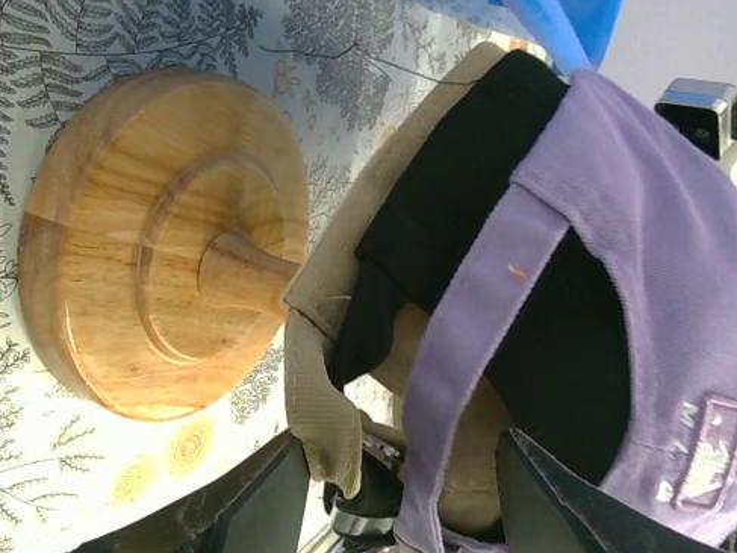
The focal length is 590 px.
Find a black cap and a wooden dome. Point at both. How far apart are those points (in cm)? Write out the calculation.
Black cap: pixel (450, 214), depth ≈ 15.0 cm
Wooden dome: pixel (155, 258), depth ≈ 22.5 cm
Gap in the image plane ≈ 10.9 cm
Depth gap = 22.5 - 15.0 = 7.5 cm
Straight-line distance = √(gap in the image plane² + depth gap²) = √(10.9² + 7.5²) = 13.2 cm
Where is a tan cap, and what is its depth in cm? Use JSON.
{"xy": [318, 388], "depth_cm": 14.1}
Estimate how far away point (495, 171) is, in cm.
15.1
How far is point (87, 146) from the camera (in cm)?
19.7
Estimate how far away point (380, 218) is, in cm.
15.1
